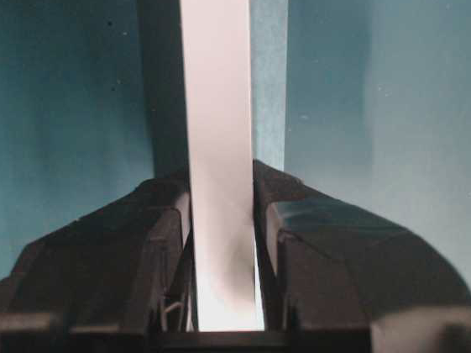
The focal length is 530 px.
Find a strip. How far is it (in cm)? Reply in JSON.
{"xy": [270, 50], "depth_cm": 14.7}
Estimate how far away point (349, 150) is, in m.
0.16
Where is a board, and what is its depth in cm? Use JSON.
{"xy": [217, 76], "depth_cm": 12.0}
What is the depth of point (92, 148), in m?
0.16
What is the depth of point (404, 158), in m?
0.16
